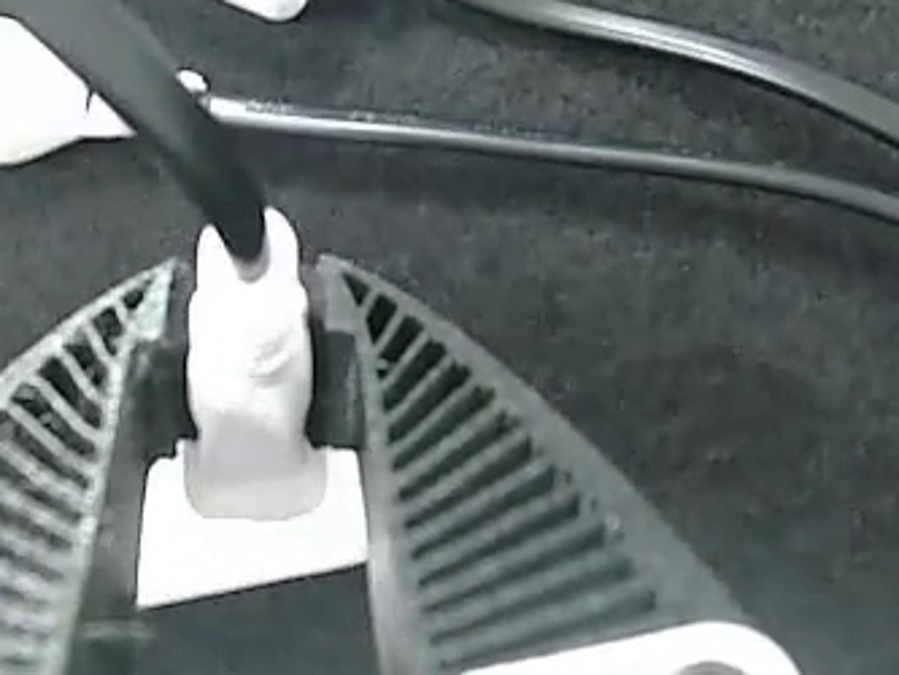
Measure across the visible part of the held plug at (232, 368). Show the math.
Actual span ≈ 1.2 cm
Edge pixels: (187, 373), (311, 361)
Span in pixels = √((311 - 187)² + (373 - 361)²) = 125 px
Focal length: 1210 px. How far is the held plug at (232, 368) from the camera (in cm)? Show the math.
Depth = focal length · actual span / span in pixels = 1210 · 1.2 / 125 = 11.6 cm
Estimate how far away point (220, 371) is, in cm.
11.6
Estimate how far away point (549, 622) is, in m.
0.085
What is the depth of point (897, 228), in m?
0.147
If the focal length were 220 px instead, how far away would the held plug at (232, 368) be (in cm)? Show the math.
Depth = focal length · actual span / span in pixels = 220 · 1.2 / 125 = 2.1 cm
